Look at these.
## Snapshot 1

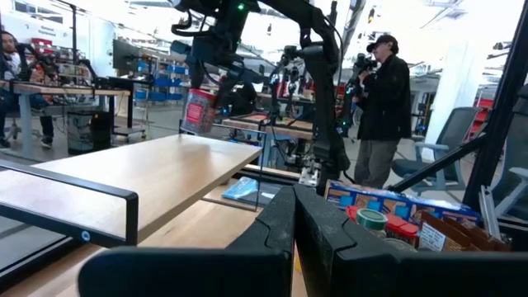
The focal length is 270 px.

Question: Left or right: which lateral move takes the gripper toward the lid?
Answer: Right

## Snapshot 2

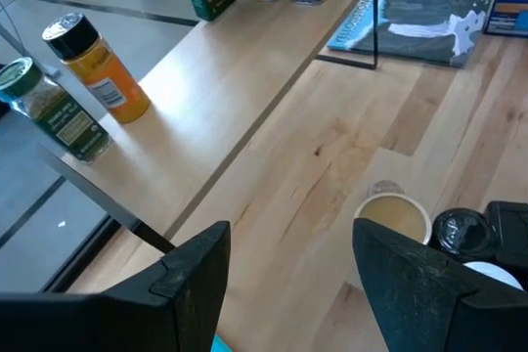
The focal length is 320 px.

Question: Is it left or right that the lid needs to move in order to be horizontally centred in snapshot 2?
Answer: Right

